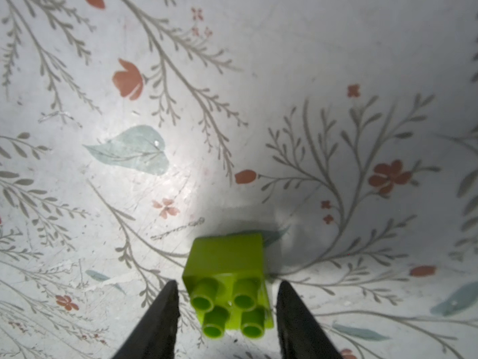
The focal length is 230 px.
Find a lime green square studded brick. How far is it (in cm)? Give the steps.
Location: (223, 277)
Endpoints: (188, 293), (264, 283)
Size in pixels = √((264 - 188)² + (293 - 283)²) = 77 px
True size ≈ 3.0 cm
Depth = focal length · true size / size in pixels = 230 · 3.0 / 77 = 9.0 cm
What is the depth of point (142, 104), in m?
0.081
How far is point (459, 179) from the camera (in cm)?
7.8
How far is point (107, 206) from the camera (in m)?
0.102
